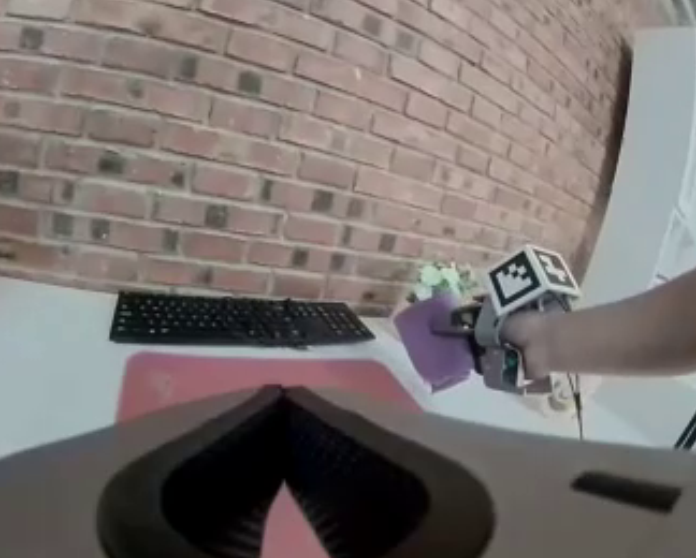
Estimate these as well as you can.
Could you estimate how far the spot at pixel (355, 269) is from the camera?
[A] 10.7 inches
[B] 17.3 inches
[C] 44.9 inches
[D] 27.8 inches
D
Could you estimate how far the spot at pixel (409, 127) is from the camera?
[A] 24.8 inches
[B] 11.6 inches
[C] 5.4 inches
A
Could you estimate how far the spot at pixel (546, 380) is from the camera?
[A] 15.1 inches
[B] 8.0 inches
A
Could you estimate how far the spot at pixel (61, 136) is from the camera?
[A] 6.1 inches
[B] 13.4 inches
[C] 9.1 inches
[D] 19.8 inches
B
